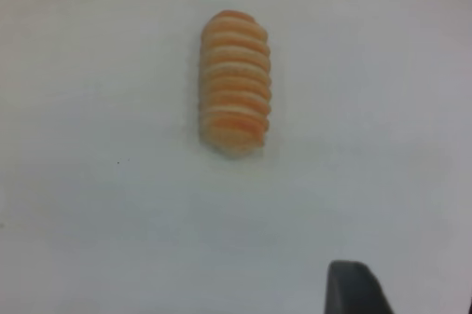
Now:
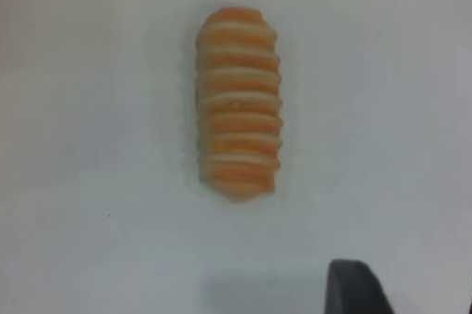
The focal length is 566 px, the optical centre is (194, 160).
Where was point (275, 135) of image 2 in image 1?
[265, 99]
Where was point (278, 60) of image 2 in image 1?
[268, 50]
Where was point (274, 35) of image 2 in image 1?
[265, 33]
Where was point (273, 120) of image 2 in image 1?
[263, 88]
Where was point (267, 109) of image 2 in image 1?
[258, 78]
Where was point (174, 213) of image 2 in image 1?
[175, 166]
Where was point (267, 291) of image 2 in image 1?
[255, 232]
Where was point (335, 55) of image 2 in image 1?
[316, 59]
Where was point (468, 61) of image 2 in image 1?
[429, 70]
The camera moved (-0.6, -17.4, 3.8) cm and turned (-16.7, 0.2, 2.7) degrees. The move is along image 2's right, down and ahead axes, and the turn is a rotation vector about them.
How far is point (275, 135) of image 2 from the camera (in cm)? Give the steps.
In image 1: (265, 99)
Lens distortion: small
Without the rotation = (265, 99) rotated by (16.7, -0.2, -2.7) degrees = (261, -82)
Shift in y = -82 - 135 = -217 px
Pixels from centre = -82 - 160 = -242 px
Depth = (focal length * move down - pixels from centre * move ahead) / shift = (566 * (-17.4) - (-242) * 3.8) / (-217) = (-9848.4 - (-919.6)) / (-217) = -8928.8 / (-217) = 41.1 cm
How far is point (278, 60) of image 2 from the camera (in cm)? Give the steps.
In image 1: (268, 50)
Lens distortion: small
Without the rotation = (268, 50) rotated by (16.7, -0.2, -2.7) degrees = (264, -141)
Shift in y = -141 - 60 = -201 px
Pixels from centre = -141 - 160 = -301 px
Depth = (focal length * move down - pixels from centre * move ahead) / shift = (566 * (-17.4) - (-301) * 3.8) / (-201) = (-9848.4 - (-1143.8)) / (-201) = -8704.6 / (-201) = 43.3 cm
